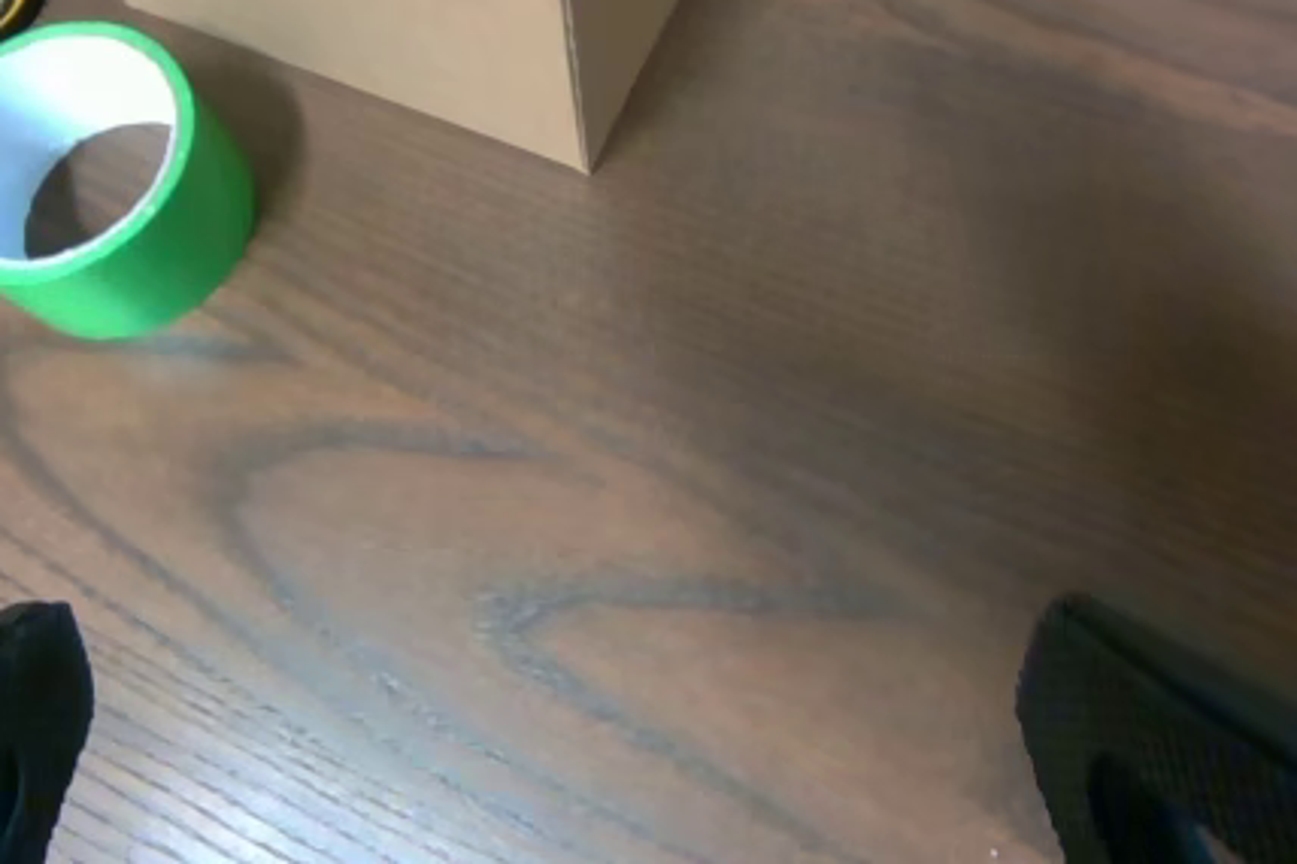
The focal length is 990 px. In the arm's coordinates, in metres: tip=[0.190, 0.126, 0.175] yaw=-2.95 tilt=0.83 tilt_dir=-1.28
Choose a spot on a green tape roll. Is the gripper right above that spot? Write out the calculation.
Green tape roll: at (77, 80)
Spot straight below the gripper: (619, 705)
Gap right in the image ≈ -0.173 m
Gap up in the image ≈ 0.189 m
Image right, in the arm's axes = (cos(yaw), sin(yaw)) = (cos(-2.95), sin(-2.95)) = (-0.982, -0.190)
Image up, in the arm's axes = (-sin(yaw), cos(yaw)) = (0.190, -0.982)
Move = gap right * image right + gap up * image up = -0.173 * (-0.982, -0.190) + 0.189 * (0.190, -0.982) = (0.206, -0.153) m
New position = tip + move = (0.190, 0.126) + (0.206, -0.153) = (0.396, -0.027) m
Length of the move = sqrt(0.206^2 + (-0.153)^2) = 0.257 m
Lined up (within 0.02 m)? 0.257 >= 0.02, so no
